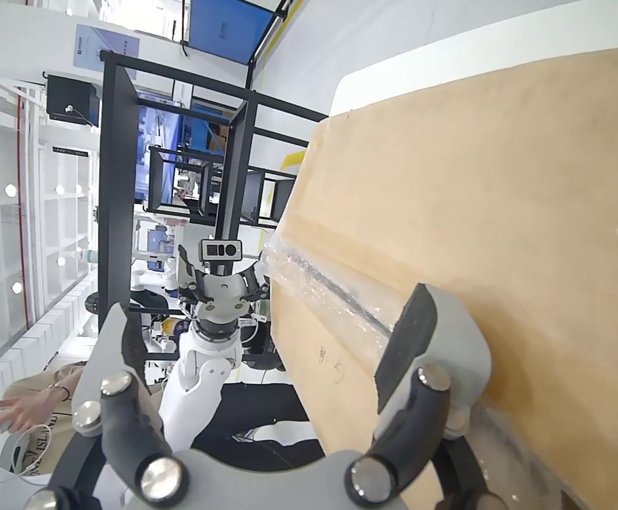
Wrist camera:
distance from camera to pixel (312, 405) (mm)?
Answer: Roughly 220 millimetres from the viewpoint.
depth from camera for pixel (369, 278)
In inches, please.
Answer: About 6.5 inches from the camera.
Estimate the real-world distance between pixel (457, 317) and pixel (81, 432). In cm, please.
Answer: Best guess: 10.6 centimetres.
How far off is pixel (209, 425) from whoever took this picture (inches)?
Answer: The depth is 31.3 inches.
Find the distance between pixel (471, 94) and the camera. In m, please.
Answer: It's 0.131 metres away.
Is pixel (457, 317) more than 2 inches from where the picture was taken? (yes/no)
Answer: yes
